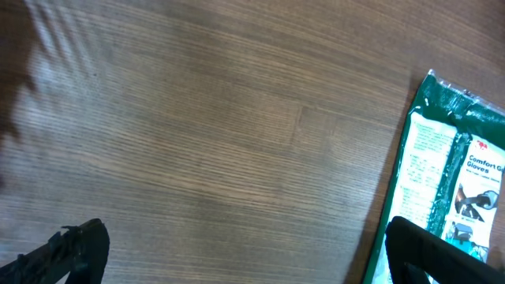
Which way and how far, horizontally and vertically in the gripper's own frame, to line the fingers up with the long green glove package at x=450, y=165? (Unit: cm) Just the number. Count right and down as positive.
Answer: 20.6, 6.5
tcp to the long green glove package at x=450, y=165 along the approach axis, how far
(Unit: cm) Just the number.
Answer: 15.6
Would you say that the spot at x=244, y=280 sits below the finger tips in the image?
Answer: yes
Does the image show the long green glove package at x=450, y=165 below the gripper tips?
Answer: no
